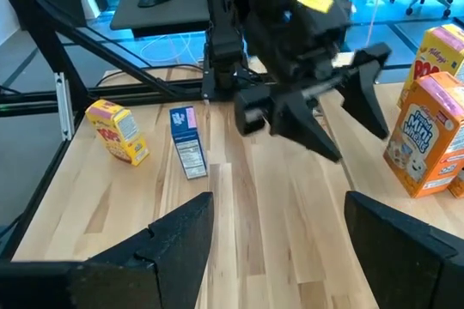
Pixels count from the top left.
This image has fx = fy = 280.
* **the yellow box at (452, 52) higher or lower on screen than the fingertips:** Higher.
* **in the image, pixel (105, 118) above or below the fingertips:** Above.
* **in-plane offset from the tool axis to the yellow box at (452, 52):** Right: 223 mm and up: 54 mm.
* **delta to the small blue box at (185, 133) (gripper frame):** Left: 128 mm, down: 73 mm and forward: 347 mm.
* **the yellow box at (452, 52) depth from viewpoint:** 329 mm.
